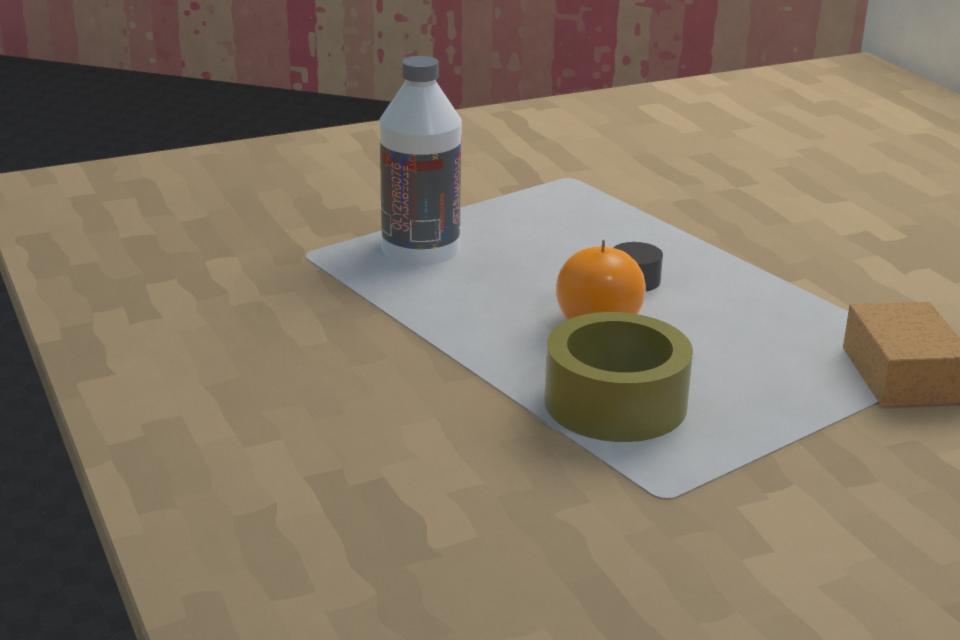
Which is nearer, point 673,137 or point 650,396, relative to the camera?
point 650,396

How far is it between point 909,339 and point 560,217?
1.271 feet

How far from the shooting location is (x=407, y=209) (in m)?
1.230

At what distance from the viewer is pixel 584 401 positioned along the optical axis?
1.003 m

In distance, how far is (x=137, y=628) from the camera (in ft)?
2.787

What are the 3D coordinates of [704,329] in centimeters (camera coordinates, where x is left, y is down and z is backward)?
(-18.0, 0.8, -115.8)

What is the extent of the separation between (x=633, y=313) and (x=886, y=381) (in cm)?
19.0

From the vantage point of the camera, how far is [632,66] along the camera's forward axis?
13.406 feet

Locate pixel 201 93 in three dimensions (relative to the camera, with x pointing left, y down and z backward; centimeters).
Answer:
(84.8, -68.9, -438.7)

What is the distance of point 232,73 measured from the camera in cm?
446.8

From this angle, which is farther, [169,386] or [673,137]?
[673,137]

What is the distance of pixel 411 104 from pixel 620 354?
28.8 centimetres

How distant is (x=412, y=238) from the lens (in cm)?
124.2

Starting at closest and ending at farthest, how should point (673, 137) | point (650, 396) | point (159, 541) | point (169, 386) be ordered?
point (159, 541) < point (650, 396) < point (169, 386) < point (673, 137)

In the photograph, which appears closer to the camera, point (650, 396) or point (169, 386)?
point (650, 396)

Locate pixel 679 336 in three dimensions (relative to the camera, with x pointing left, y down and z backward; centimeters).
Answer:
(-14.5, 1.2, -104.7)

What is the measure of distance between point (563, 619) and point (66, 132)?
3.529 metres

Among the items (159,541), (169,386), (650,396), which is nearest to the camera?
(159,541)

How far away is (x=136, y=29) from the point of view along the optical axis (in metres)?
4.495

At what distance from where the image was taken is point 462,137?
1.530 meters

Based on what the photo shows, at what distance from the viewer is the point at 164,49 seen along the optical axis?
14.760 ft

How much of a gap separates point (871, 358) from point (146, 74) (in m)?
3.798

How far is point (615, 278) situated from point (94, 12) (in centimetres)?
376.0
